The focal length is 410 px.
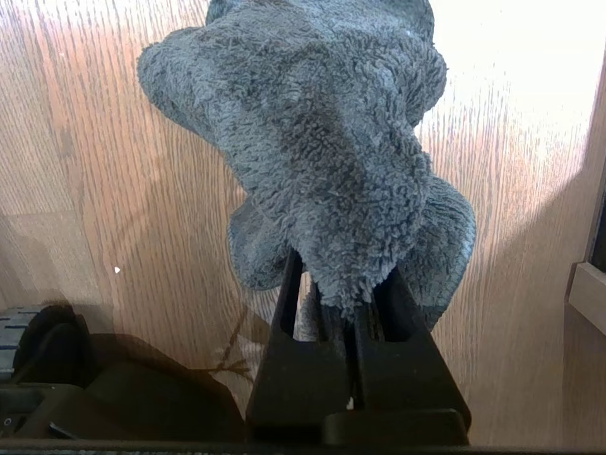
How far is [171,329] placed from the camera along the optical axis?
53.1 cm

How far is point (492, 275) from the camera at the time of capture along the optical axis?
0.482m

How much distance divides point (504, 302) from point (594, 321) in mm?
93

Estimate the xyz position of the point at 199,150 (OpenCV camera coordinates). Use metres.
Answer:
(-0.113, -0.083, 0.442)

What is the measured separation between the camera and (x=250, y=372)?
553mm

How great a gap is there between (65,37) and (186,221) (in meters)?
0.222

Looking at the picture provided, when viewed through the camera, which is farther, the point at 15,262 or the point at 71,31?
the point at 15,262

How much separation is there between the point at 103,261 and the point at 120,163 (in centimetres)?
13.1

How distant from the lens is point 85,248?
1.609ft

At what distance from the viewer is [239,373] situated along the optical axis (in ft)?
1.813

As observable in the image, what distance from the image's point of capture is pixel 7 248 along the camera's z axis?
0.493 m

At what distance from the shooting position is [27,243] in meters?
0.490

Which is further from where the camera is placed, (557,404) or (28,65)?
(557,404)

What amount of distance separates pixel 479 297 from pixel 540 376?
0.514ft

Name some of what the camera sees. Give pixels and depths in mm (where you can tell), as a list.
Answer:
- dark grey-teal fuzzy cloth (313, 127)
- floor (54, 158): 450 mm

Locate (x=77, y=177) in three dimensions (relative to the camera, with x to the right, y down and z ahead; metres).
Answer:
(-0.257, -0.056, 0.458)

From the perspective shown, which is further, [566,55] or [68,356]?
[68,356]

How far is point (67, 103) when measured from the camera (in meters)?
0.427
